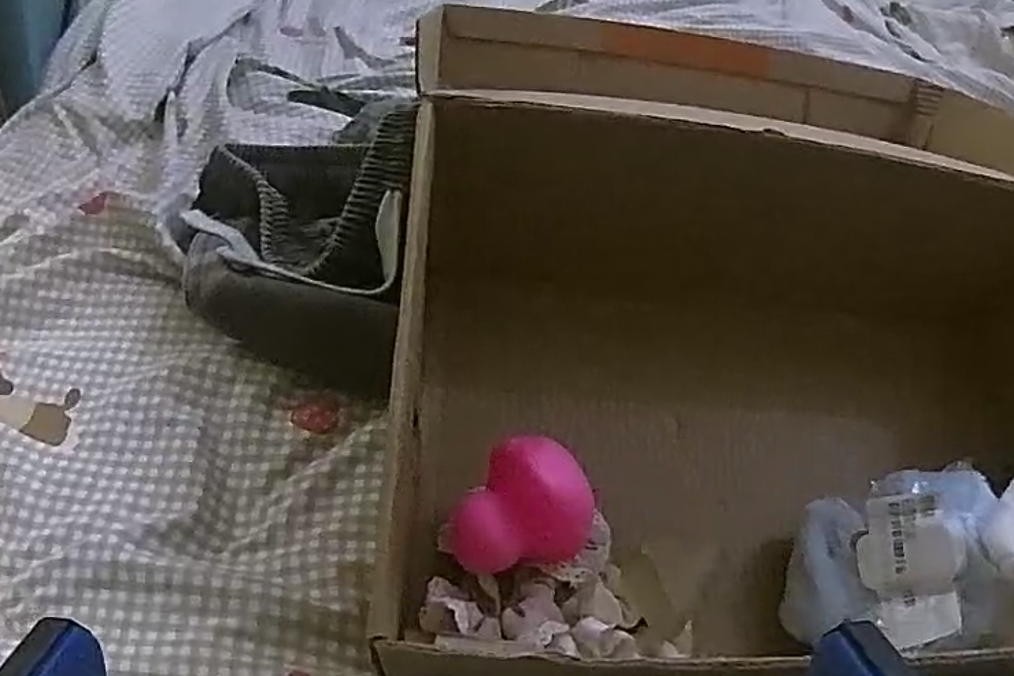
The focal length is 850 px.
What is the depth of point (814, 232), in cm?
32.6
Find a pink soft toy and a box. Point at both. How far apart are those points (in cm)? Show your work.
Pink soft toy: pixel (537, 505), depth ≈ 27.5 cm
Box: pixel (758, 276), depth ≈ 35.6 cm
Offset across the image ≈ 13.8 cm
Depth offset = 35.6 - 27.5 = 8.1 cm
Distance = √(offset across the image² + depth offset²) = √(13.8² + 8.1²) = 16.0 cm
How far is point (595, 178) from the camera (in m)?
0.310
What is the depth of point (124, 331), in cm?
39.5
